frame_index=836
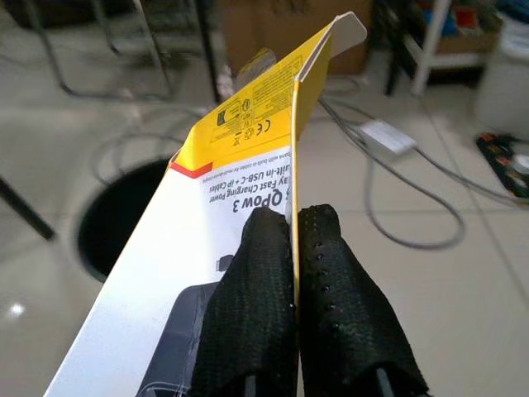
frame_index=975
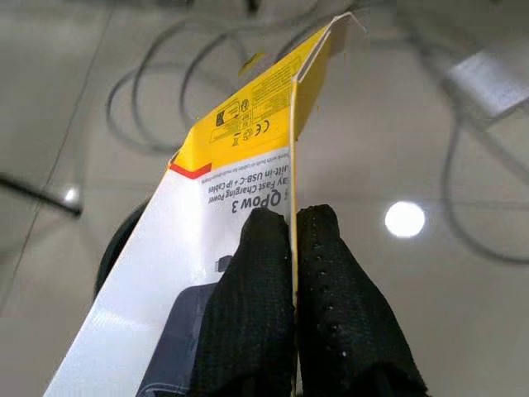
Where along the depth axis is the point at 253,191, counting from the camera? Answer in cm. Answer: 13.0 cm.
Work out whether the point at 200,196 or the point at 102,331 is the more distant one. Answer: The point at 200,196.
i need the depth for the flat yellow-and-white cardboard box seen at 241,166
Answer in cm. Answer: 14.0 cm.
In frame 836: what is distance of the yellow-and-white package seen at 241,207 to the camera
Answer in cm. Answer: 13.2 cm.
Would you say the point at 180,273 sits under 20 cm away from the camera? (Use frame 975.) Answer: Yes.
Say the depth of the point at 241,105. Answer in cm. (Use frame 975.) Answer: 15.5 cm.
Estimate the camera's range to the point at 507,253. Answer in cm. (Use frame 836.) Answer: 69.2 cm.
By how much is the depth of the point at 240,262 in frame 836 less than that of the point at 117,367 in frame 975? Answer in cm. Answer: 4.7 cm.
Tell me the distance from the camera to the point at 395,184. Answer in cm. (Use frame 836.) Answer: 84.2 cm.
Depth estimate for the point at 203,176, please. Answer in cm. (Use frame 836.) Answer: 16.1 cm.
